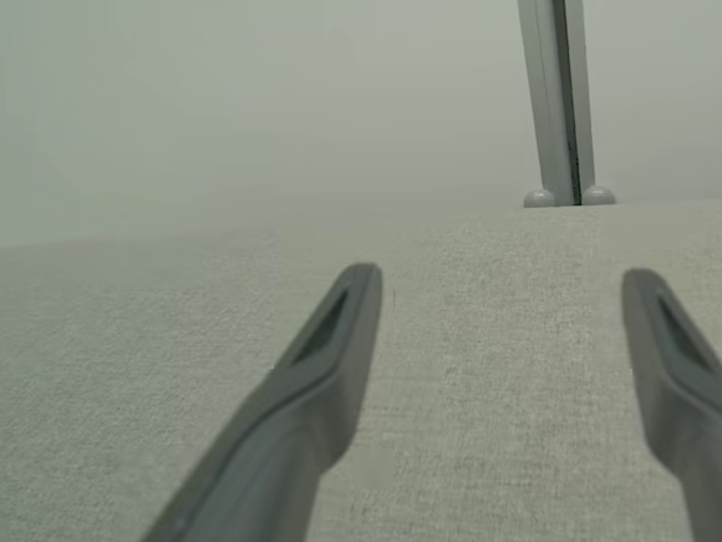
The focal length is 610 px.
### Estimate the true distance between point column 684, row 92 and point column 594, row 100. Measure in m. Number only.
0.094

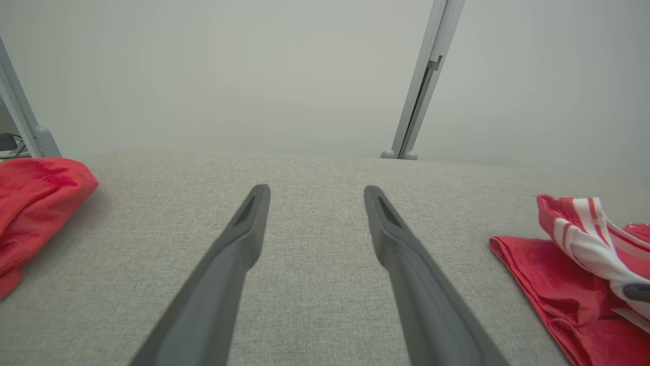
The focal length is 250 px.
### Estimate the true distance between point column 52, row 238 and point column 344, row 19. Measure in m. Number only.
0.592

